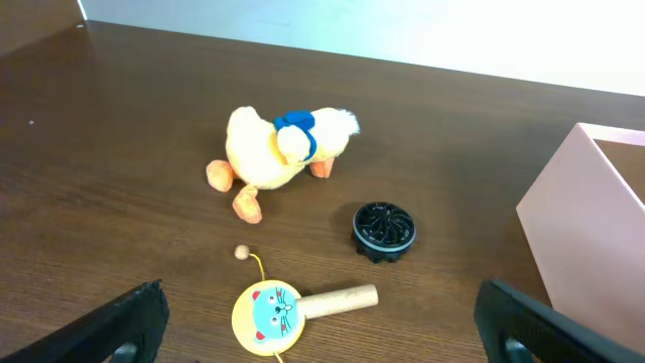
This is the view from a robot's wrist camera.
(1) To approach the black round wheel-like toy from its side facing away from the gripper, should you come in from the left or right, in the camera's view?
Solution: right
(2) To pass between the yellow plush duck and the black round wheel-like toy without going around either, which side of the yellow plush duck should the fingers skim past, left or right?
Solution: right
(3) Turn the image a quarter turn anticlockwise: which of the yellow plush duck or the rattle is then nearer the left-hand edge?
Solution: the yellow plush duck
